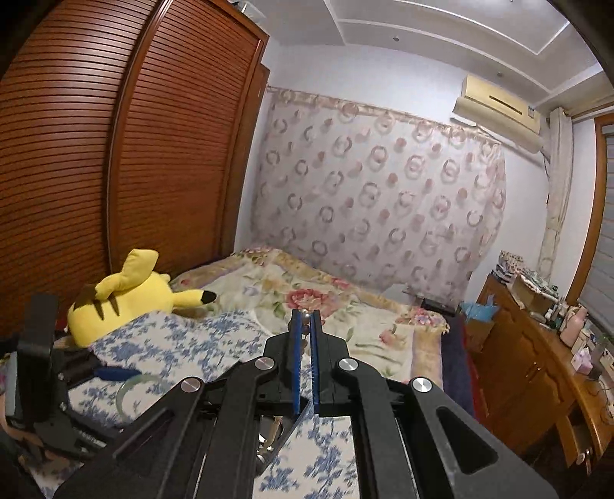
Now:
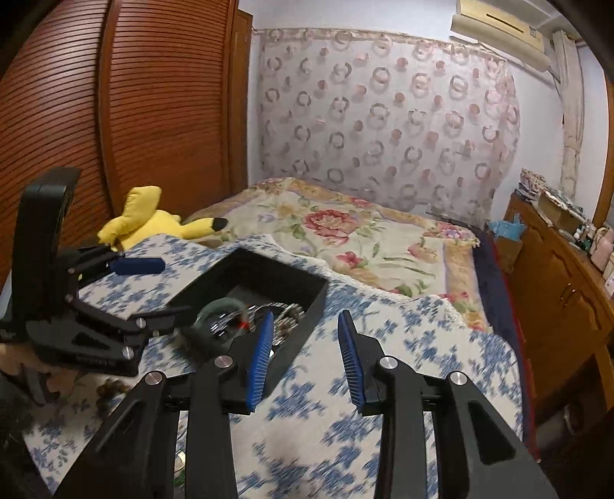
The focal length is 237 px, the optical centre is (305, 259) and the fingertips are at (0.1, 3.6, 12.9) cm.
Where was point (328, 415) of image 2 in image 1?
[302, 489]
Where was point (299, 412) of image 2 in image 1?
[282, 487]
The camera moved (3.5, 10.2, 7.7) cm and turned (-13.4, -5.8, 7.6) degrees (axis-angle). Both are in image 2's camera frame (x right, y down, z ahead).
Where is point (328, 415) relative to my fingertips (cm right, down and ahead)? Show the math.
Same point in image 1: (302, 489)
Lens distortion: too large to triangulate
Estimated depth ≈ 18.4 cm
Right of the camera ≈ 2.1 cm
Down from the camera ≈ 14.4 cm
Offset = (right, down, depth) - fingertips = (2.1, 14.4, 18.4) - (0.1, 3.6, 12.9) = (2.0, 10.8, 5.5) cm
Between the fingers? no
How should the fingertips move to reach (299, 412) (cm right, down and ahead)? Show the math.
Same point in image 1: (282, 487)
Lens distortion: too large to triangulate
Estimated depth ≈ 18.6 cm
Right of the camera ≈ -0.5 cm
Down from the camera ≈ 14.2 cm
Offset = (right, down, depth) - fingertips = (-0.5, 14.2, 18.6) - (0.1, 3.6, 12.9) = (-0.6, 10.6, 5.7) cm
Between the fingers? no
